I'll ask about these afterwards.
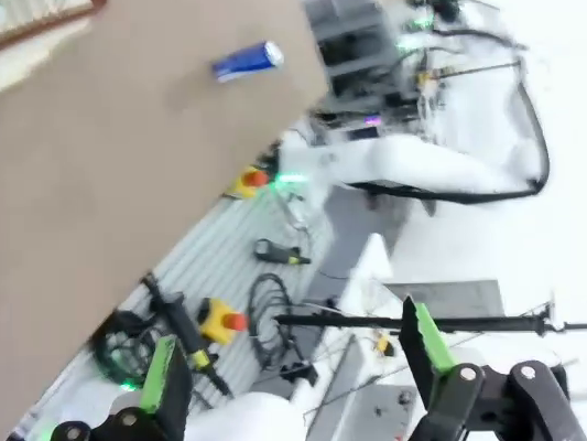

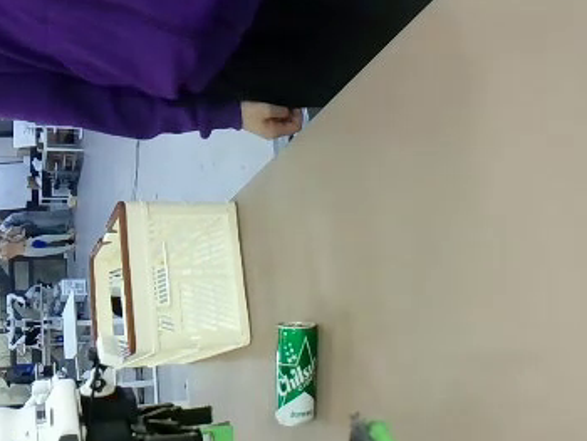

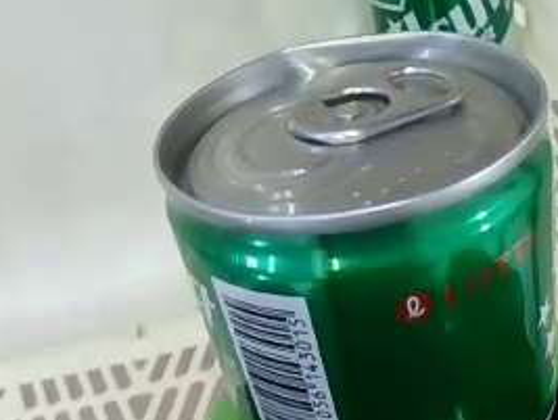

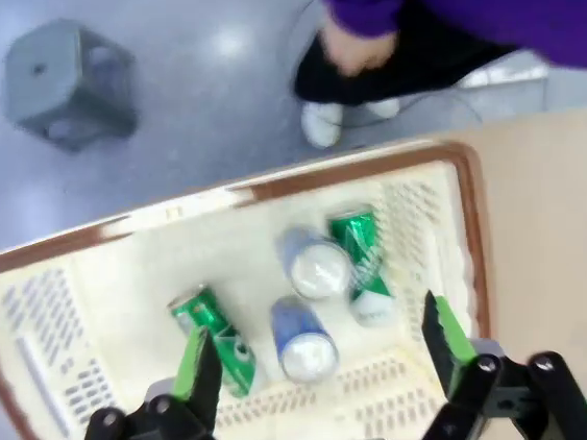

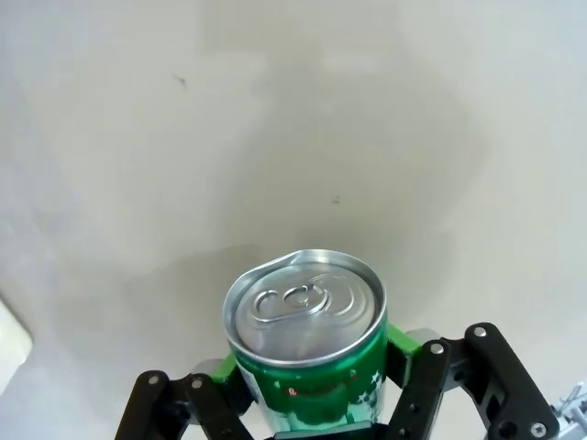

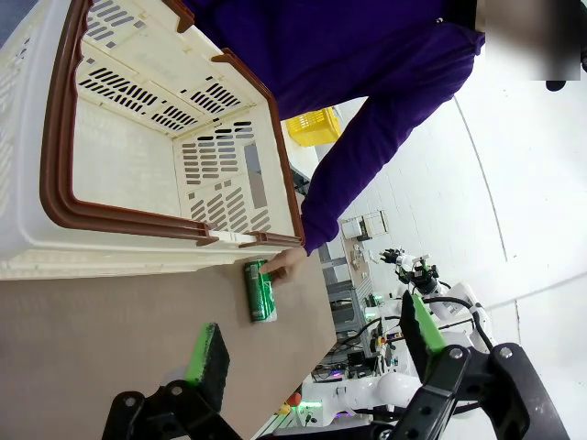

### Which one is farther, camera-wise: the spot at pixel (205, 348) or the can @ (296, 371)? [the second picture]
the spot at pixel (205, 348)

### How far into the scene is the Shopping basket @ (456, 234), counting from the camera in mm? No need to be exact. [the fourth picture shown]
248 millimetres

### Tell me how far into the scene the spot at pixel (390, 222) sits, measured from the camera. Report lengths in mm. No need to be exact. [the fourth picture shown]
387 millimetres

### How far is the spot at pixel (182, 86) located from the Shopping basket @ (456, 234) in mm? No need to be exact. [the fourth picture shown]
1250 millimetres

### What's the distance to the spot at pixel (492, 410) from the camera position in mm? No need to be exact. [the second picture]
470 millimetres

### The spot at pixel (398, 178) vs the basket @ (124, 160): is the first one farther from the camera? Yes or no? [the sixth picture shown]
yes

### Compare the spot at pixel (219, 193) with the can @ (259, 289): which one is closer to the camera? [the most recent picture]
the spot at pixel (219, 193)

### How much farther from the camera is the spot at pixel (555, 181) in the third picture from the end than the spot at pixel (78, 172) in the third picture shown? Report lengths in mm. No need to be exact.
148 millimetres

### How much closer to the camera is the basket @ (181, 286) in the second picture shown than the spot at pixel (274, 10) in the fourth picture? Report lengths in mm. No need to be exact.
421 millimetres

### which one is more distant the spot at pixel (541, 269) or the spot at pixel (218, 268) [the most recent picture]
the spot at pixel (541, 269)

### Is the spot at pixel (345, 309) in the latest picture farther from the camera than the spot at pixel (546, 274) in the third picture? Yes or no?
yes

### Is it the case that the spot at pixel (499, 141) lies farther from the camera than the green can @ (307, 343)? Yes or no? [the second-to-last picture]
yes

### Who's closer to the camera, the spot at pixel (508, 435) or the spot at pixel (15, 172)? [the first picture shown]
the spot at pixel (508, 435)

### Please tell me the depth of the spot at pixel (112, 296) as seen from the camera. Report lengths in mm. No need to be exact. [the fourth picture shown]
408 millimetres

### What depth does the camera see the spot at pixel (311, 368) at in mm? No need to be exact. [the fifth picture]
93 millimetres

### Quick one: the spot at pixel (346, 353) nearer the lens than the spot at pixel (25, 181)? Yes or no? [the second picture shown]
yes

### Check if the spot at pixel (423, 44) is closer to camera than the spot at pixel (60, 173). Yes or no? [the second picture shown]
yes

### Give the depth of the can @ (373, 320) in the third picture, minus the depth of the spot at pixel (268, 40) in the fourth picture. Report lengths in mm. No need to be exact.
-1191 millimetres

